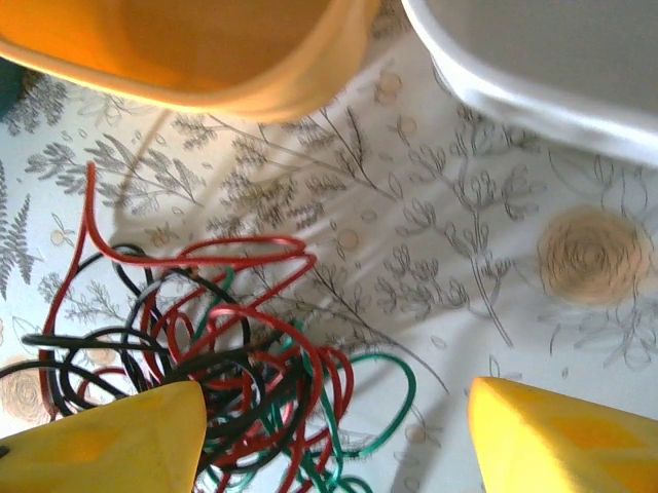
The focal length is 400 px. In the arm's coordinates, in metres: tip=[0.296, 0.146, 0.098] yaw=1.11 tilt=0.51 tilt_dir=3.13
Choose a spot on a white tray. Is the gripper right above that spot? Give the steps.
White tray: at (565, 69)
Going straight down, the gripper lands at: (380, 330)
Gap right in the picture ~ 0.074 m
Gap up in the picture ~ 0.104 m
Picture right, in the arm's axes = (cos(yaw), sin(yaw)) = (cos(1.11), sin(1.11)) = (0.445, 0.896)
Picture up, in the arm's axes = (-sin(yaw), cos(yaw)) = (-0.896, 0.445)
Move = gap right * picture right + gap up * picture up = 0.074 * (0.445, 0.896) + 0.104 * (-0.896, 0.445) = (-0.060, 0.113) m
Goal = tip + move = (0.296, 0.146) + (-0.060, 0.113) = (0.236, 0.259) m
Length of the move = sqrt((-0.060)**2 + 0.113**2) = 0.128 m
Lined up (within 0.02 m)? 0.128 >= 0.02, so no
